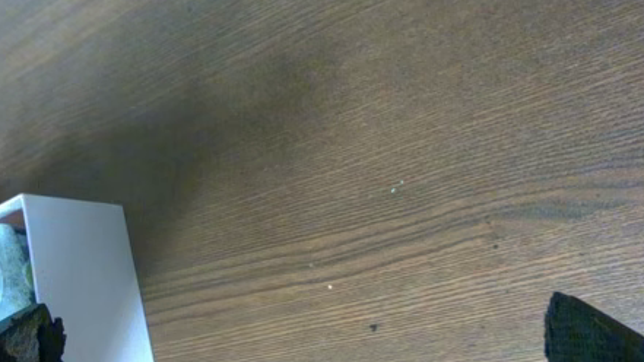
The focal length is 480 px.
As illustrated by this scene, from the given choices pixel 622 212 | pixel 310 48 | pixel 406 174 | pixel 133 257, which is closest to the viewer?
pixel 622 212

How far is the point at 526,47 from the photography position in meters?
0.29

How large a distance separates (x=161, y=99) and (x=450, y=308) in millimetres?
270

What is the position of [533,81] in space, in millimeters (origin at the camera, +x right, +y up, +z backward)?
(123, 59, -284)

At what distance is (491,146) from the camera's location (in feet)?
0.94

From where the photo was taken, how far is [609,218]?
0.860ft

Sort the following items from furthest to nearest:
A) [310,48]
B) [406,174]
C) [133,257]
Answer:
[133,257] > [310,48] > [406,174]

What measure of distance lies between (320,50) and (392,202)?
4.73 inches

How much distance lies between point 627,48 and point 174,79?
310mm

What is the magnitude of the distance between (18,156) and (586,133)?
1.552 feet

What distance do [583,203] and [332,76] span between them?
0.17 m

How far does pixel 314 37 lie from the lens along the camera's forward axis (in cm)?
33.9

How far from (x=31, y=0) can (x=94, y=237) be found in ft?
0.98

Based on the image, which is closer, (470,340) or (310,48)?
(470,340)

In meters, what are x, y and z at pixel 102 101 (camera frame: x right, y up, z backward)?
(-0.197, 0.071, -0.407)

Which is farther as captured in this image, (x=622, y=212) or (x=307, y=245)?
(x=307, y=245)

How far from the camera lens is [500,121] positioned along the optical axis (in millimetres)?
287

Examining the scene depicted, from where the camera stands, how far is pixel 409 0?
317 mm

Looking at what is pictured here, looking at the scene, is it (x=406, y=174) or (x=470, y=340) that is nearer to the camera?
(x=470, y=340)

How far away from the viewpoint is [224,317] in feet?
1.10

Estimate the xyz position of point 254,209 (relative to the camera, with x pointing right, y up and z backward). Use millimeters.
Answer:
(-48, -20, -338)

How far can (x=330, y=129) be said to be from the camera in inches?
12.81

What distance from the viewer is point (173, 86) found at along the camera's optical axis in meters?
0.38
